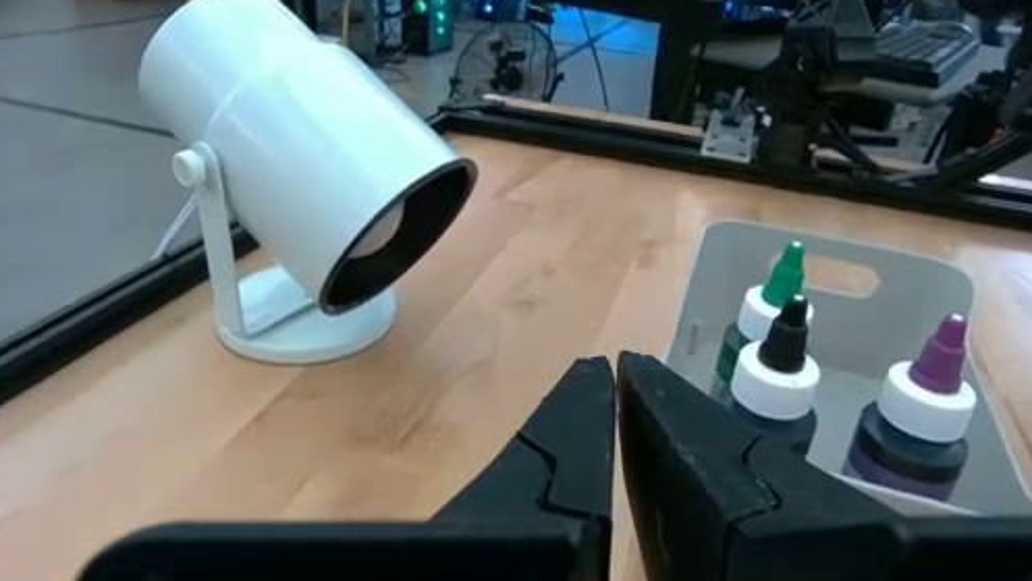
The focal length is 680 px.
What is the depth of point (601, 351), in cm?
40.4
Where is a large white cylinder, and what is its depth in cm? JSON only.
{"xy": [339, 167], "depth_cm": 31.4}
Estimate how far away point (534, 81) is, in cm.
349.0
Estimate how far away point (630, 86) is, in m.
3.345
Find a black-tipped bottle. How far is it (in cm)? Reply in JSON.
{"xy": [777, 374], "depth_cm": 23.1}
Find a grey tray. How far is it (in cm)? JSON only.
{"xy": [868, 333], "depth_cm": 38.9}
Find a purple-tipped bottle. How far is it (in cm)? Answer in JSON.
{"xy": [910, 447], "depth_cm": 22.5}
